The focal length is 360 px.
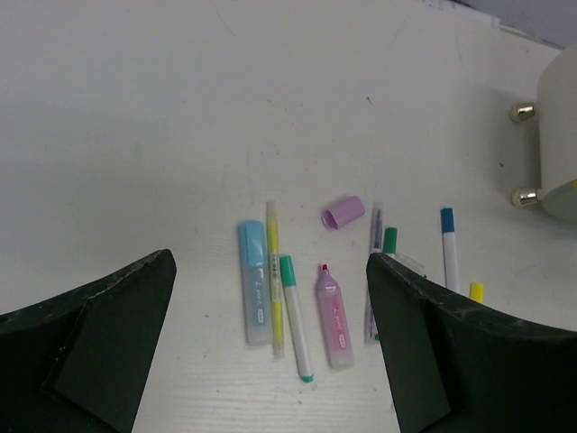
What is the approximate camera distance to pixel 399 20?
0.471m

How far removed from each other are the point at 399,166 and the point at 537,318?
0.259m

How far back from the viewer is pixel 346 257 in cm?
38.0

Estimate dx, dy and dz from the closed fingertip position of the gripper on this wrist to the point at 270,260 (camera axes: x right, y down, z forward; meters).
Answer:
(-0.006, 0.023, 0.203)

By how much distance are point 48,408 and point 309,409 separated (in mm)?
311

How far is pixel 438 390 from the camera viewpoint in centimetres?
8.3

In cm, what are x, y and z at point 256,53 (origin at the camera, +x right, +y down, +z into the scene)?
(-2.9, -18.8, 39.9)

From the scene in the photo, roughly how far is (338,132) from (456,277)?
0.721 feet

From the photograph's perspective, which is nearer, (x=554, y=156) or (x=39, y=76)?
(x=39, y=76)

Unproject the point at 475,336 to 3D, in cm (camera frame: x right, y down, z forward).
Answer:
(3.7, 2.2, 6.7)

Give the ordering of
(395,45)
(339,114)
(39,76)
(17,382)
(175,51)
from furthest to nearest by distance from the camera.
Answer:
(395,45)
(339,114)
(175,51)
(39,76)
(17,382)

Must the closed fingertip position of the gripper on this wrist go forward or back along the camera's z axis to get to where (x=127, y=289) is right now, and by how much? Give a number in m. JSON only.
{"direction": "back", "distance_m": 0.042}

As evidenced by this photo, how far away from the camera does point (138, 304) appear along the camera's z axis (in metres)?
0.115

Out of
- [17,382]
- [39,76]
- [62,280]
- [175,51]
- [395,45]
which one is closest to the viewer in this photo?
[17,382]

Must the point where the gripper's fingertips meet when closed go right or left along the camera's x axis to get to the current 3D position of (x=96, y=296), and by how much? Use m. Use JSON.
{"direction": "left", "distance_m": 0.044}

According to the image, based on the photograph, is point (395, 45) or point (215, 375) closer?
point (215, 375)

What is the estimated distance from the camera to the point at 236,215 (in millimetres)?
356

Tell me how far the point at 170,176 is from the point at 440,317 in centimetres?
30.8

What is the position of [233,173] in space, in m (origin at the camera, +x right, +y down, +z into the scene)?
(-0.049, -0.047, 0.364)

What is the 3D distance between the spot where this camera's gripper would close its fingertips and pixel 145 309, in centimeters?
5.2

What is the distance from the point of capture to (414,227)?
0.412m

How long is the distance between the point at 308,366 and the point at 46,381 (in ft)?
0.982

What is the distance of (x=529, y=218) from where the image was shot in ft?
1.529

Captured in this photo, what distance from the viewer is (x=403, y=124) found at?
0.437 m

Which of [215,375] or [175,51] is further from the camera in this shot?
[175,51]

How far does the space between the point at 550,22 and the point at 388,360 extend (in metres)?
0.667

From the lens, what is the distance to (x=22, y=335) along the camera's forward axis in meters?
0.065
